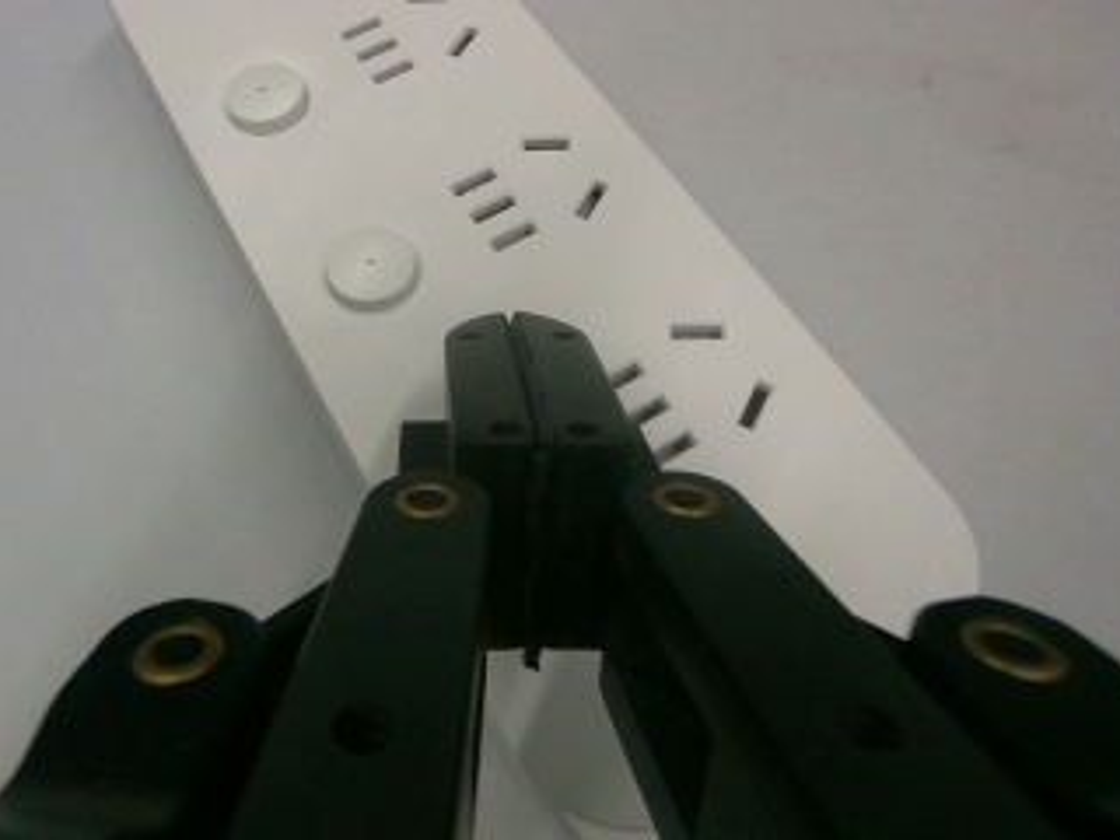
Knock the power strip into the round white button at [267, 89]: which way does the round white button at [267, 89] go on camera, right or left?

left

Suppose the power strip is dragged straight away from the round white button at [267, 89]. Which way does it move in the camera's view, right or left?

right

